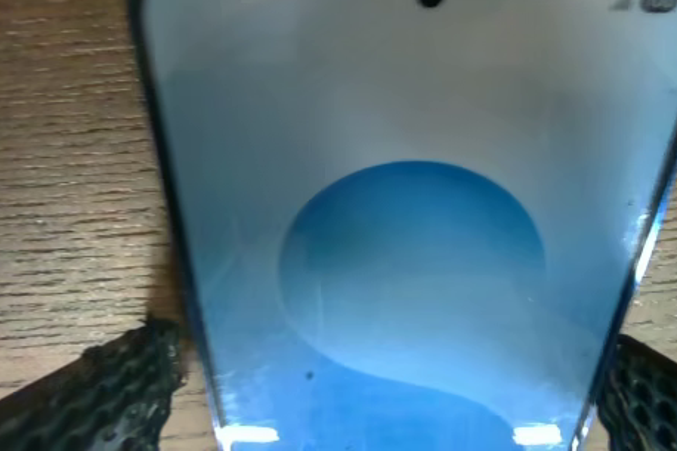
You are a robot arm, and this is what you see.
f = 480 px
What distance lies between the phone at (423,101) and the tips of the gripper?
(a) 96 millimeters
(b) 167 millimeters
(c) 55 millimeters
(c) 55 millimeters
